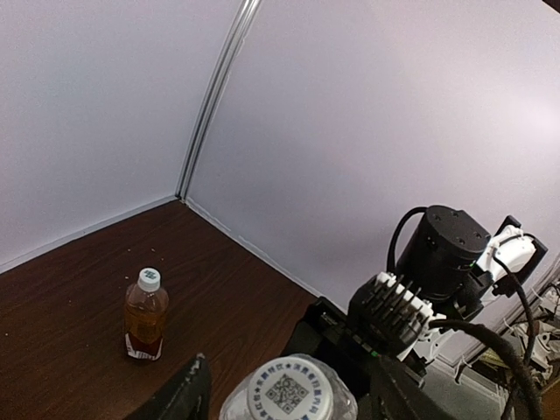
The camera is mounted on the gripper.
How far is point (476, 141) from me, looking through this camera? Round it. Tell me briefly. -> About 54 cm from the camera.
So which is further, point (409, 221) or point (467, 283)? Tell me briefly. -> Point (409, 221), I'd say.
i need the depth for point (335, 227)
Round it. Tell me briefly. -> Estimated at 74 cm.
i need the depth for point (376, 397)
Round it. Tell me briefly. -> 8 cm.
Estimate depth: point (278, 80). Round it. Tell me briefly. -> Close to 69 cm.
